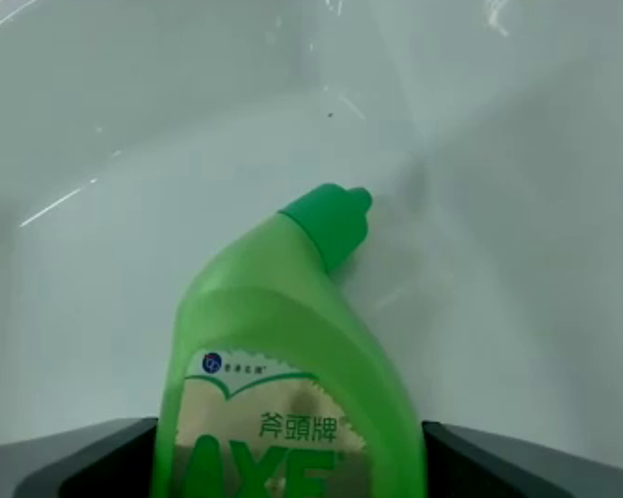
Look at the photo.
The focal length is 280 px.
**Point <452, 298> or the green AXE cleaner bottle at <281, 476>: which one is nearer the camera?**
The green AXE cleaner bottle at <281, 476>

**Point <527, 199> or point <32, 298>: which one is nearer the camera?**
Point <527, 199>

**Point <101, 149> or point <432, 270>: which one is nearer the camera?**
Point <432, 270>

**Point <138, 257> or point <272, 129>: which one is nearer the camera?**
Point <138, 257>

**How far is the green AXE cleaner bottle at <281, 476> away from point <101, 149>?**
Approx. 191 millimetres

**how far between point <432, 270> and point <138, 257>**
Approx. 138 millimetres

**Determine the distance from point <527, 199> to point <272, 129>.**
Approx. 132 millimetres

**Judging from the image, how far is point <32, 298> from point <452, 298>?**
Approx. 218 millimetres

